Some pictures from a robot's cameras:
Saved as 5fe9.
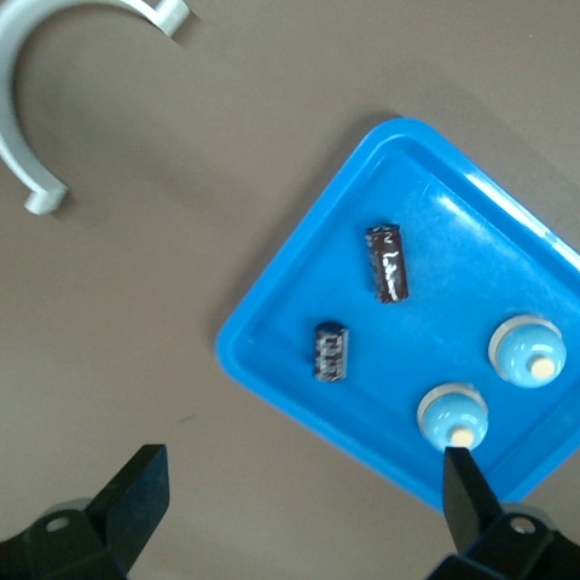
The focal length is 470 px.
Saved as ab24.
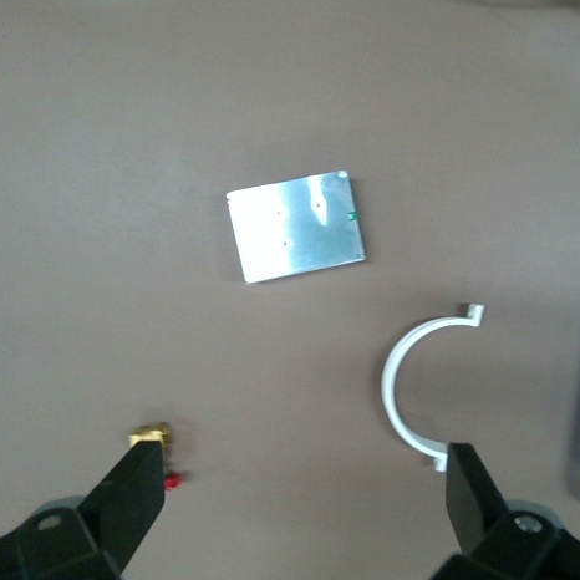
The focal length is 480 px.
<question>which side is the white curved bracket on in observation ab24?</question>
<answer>right</answer>
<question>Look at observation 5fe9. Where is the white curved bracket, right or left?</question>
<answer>left</answer>
